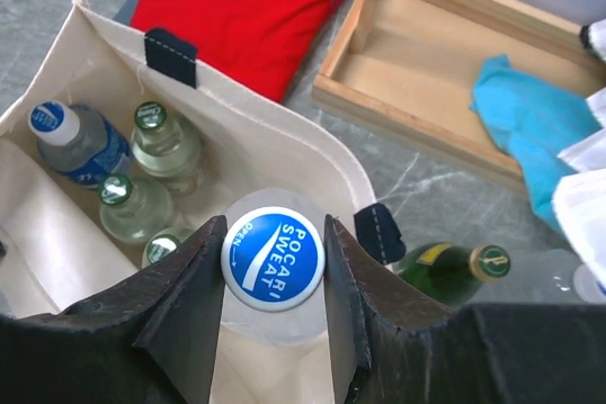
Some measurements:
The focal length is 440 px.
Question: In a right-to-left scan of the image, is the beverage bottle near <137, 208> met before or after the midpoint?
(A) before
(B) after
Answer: (B)

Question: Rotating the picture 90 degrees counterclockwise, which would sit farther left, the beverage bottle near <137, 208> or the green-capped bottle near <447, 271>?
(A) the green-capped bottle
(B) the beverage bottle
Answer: (B)

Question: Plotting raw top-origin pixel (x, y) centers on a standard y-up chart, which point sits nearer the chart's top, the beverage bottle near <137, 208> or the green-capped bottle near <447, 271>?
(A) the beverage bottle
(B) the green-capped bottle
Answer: (B)

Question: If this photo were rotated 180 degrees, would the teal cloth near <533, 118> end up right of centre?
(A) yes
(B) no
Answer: (B)

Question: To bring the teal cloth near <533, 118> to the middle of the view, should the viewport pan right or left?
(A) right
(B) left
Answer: (A)

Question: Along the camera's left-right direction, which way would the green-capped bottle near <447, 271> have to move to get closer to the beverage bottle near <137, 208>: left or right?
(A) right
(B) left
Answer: (B)

